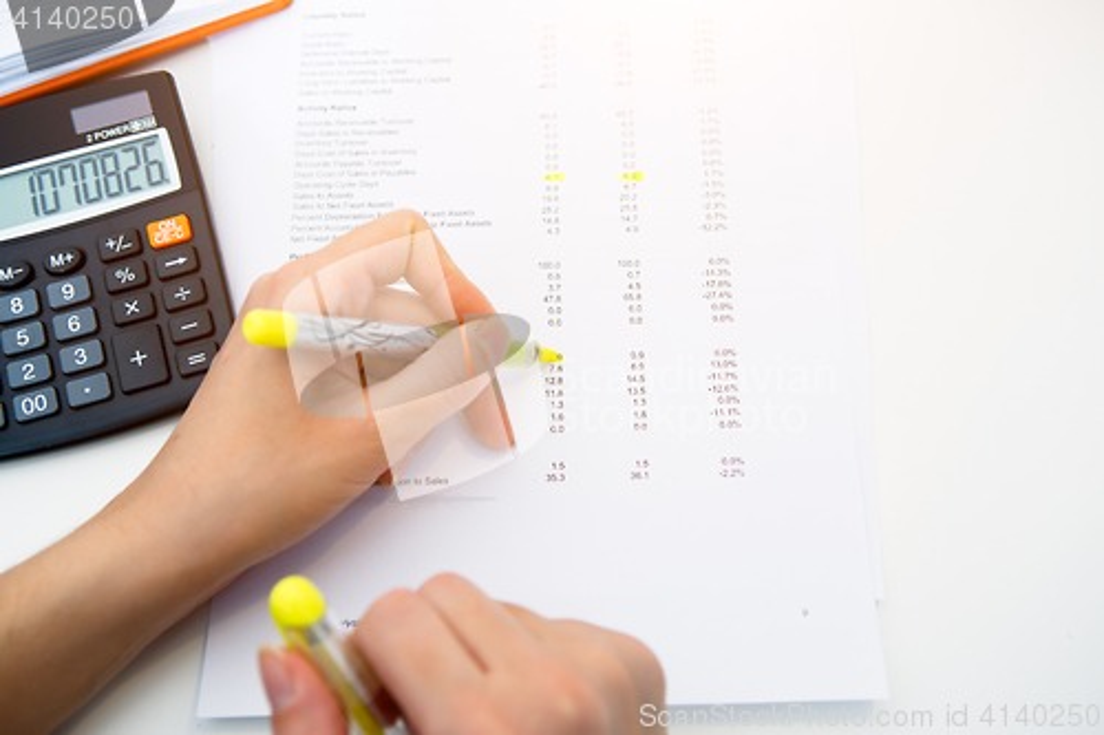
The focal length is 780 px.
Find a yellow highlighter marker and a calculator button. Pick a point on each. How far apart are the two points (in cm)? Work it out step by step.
Yellow highlighter marker: pixel (376, 336), depth ≈ 24.3 cm
Calculator button: pixel (140, 358), depth ≈ 26.8 cm
Offset across the image ≈ 8.7 cm
Depth offset = 26.8 − 24.3 = 2.5 cm
Total distance = √(offset across the image² + depth offset²) = √(8.7² + 2.5²) = 9.1 cm
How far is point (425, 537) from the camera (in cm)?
26.0
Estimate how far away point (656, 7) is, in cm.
31.8
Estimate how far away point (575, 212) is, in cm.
29.2
